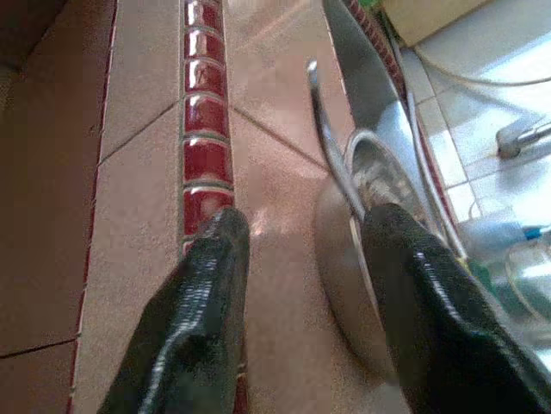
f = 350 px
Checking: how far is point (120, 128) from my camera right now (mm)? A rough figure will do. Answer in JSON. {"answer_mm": 170}
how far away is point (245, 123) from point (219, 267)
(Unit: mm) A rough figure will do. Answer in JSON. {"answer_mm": 92}
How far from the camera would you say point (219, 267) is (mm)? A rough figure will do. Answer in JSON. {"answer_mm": 70}
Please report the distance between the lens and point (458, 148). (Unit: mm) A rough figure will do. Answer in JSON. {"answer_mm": 622}
